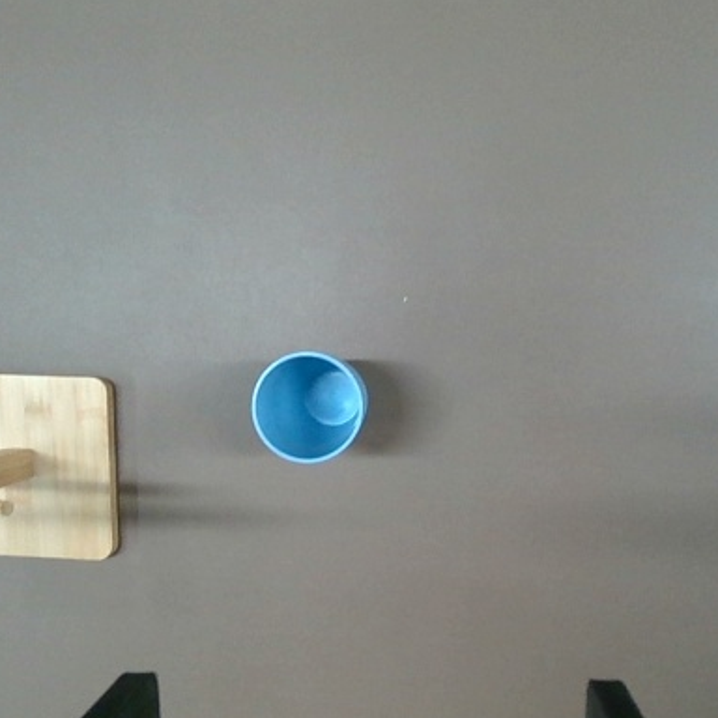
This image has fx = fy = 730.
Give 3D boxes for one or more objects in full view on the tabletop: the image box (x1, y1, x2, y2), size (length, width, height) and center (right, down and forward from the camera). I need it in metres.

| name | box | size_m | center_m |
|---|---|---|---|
| blue plastic cup | [252, 352, 368, 464] | [0.079, 0.072, 0.077] | [-0.036, 0.038, 0.579] |

